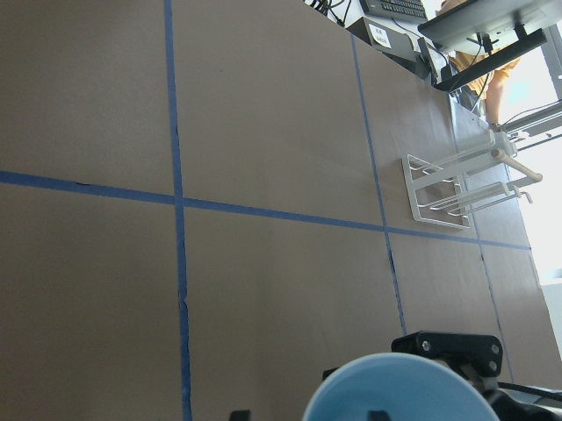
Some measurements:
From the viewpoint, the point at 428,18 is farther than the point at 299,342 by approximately 94.5 cm.
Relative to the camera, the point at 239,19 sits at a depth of 58.0 cm.
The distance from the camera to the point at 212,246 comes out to 44.4 cm.
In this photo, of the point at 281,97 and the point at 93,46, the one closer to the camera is the point at 93,46.
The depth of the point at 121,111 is 41.3 cm.
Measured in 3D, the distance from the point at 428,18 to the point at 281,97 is 111.4 cm.
